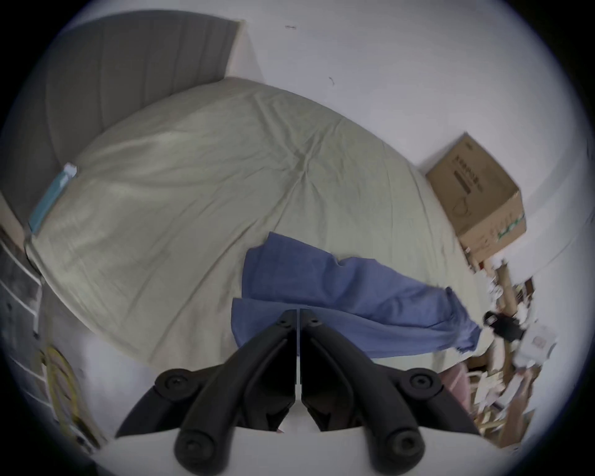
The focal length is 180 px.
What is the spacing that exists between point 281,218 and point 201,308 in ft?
0.565

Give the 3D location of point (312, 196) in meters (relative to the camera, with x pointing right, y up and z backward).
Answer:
(0.029, 0.080, -0.328)

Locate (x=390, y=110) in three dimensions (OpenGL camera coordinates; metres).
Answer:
(0.551, 0.768, -0.771)

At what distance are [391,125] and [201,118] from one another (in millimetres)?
1053

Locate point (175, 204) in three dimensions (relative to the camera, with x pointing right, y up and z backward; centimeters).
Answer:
(-17.3, 4.8, -20.7)

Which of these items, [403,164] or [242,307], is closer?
[242,307]

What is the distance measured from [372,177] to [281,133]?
0.303 meters

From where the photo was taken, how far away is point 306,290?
21.8 cm

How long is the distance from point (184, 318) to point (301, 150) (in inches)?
16.70

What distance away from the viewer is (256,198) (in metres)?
0.272

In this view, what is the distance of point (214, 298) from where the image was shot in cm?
17.3

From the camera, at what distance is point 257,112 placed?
460 mm

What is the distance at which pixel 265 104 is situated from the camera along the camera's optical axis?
1.710ft

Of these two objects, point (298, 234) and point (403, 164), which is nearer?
point (298, 234)

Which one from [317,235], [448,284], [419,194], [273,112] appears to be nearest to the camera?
[317,235]

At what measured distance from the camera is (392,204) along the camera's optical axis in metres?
0.466

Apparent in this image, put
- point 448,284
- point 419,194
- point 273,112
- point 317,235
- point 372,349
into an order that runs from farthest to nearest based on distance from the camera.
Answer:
point 419,194 → point 273,112 → point 448,284 → point 317,235 → point 372,349

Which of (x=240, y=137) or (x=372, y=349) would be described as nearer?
(x=372, y=349)

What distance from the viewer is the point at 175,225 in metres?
0.194

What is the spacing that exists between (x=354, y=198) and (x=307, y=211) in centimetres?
15.2

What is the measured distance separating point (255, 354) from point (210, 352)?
128 mm

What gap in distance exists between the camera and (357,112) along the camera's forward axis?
83.3cm

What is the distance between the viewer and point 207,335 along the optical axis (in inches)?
5.91
